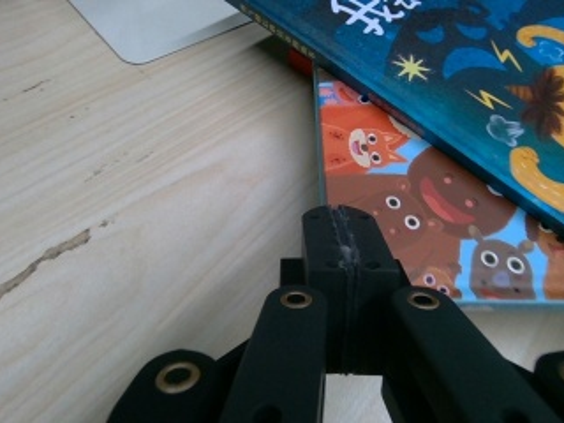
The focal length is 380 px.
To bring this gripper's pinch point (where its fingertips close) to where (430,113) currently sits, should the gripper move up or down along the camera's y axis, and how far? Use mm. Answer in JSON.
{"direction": "up", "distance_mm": 48}

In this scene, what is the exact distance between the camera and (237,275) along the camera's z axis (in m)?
0.151

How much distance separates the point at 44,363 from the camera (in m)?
0.129

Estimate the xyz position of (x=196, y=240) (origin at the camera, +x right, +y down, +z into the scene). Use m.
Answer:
(-0.034, 0.012, 0.156)

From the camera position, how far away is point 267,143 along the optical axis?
0.185m

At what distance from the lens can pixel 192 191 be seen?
167 mm

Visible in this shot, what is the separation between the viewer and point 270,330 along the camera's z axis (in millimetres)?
64

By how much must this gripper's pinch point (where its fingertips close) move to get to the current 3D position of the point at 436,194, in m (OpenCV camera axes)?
(0.043, -0.014, 0.029)

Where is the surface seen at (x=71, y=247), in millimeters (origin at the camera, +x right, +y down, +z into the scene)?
(-80, 14, 149)

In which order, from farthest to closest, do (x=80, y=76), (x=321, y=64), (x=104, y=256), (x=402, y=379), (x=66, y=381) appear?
1. (x=80, y=76)
2. (x=321, y=64)
3. (x=104, y=256)
4. (x=66, y=381)
5. (x=402, y=379)

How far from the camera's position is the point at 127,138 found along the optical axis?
0.581 ft

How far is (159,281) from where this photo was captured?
0.481 feet

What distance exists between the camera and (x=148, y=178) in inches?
6.60

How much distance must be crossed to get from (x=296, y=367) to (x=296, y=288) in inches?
0.87

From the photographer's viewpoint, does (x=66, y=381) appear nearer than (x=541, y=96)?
Yes

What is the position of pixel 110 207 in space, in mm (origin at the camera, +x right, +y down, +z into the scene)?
(-70, -2, 159)

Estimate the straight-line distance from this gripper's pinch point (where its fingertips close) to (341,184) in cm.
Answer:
3.4

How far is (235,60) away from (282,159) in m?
0.070

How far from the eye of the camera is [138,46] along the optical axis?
206 mm

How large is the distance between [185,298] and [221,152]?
70 millimetres

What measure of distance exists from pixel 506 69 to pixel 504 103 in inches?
0.94

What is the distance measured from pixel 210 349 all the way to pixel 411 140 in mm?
112

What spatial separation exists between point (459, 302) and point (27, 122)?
19.1 centimetres

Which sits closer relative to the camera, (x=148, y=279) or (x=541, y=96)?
(x=148, y=279)

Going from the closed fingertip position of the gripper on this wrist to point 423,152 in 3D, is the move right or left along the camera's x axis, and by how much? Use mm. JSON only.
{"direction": "right", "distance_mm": 42}

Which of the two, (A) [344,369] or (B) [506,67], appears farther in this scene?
(B) [506,67]

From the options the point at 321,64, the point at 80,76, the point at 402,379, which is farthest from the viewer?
the point at 80,76
